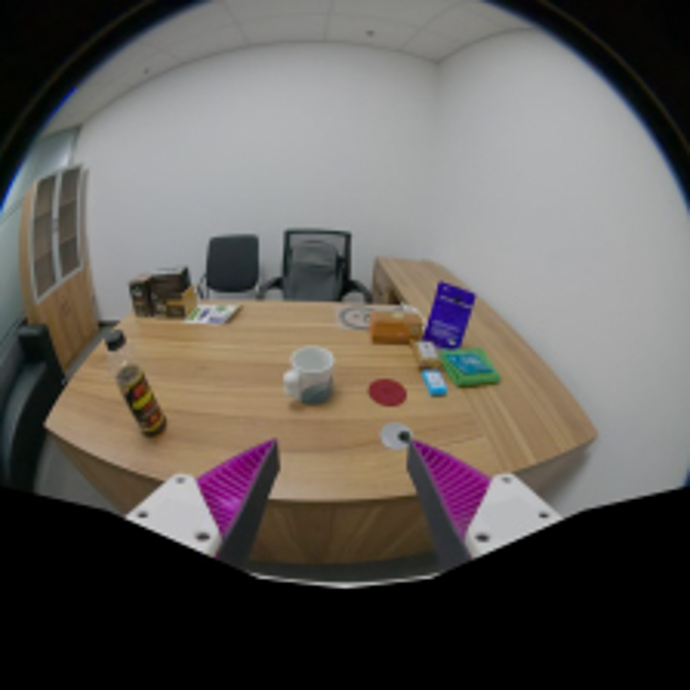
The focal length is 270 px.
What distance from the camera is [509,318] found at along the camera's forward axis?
3.480 ft

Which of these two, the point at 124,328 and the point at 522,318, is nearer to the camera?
the point at 124,328

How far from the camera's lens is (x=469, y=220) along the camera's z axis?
51.74 inches

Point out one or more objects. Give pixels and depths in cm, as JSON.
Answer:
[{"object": "round red coaster", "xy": [389, 392], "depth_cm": 62.1}, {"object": "wooden table", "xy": [247, 417], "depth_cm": 51.2}, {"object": "brown box", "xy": [392, 321], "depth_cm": 76.1}, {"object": "upright purple card", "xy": [454, 312], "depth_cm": 75.4}, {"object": "white mug", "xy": [312, 374], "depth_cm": 52.1}, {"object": "teal box", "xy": [472, 371], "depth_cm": 66.2}]

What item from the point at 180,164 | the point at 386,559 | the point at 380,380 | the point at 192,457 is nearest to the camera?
the point at 192,457

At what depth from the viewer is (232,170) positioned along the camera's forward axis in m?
1.514

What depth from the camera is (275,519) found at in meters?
0.570

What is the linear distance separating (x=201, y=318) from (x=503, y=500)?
94.8cm

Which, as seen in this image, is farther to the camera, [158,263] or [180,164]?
[158,263]

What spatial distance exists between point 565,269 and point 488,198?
0.641 m

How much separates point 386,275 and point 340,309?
567 mm

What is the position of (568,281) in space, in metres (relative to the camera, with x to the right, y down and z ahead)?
(0.793, -0.221, 0.689)

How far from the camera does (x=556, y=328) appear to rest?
77.4 centimetres

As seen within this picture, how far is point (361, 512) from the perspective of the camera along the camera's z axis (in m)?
0.560

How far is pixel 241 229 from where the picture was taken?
1.769 m

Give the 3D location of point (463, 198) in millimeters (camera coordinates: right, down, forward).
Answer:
(705, -874, 1340)

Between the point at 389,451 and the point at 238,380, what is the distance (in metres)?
0.378

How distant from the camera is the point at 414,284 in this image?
1.288 metres
